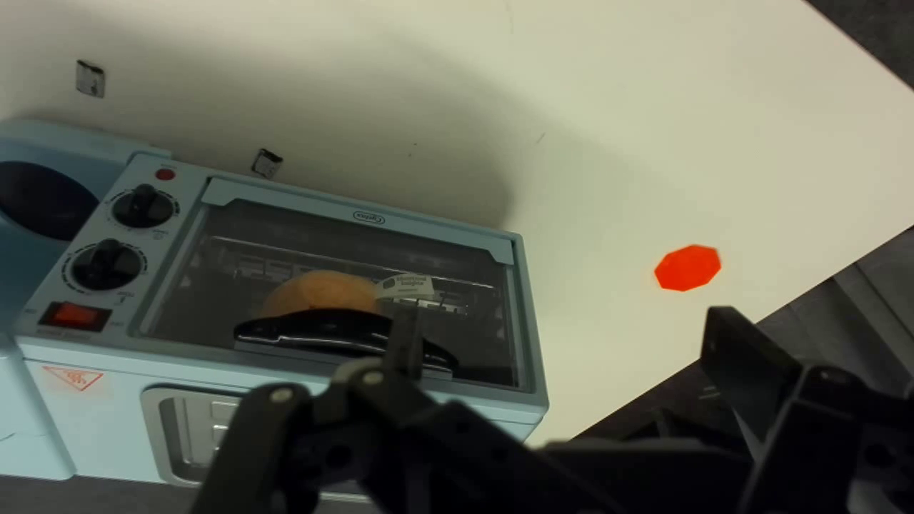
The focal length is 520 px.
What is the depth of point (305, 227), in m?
0.39
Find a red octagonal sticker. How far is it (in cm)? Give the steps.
Position in the image: (687, 267)
Edges: (656, 280), (719, 257)
Apparent size = √((719 - 656)² + (280 - 257)²) = 67 px
Real size ≈ 6.3 cm
Depth = focal length · real size / apparent size = 520 · 6.3 / 67 = 48.9 cm
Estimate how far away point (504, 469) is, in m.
0.08
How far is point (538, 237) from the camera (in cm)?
49.3
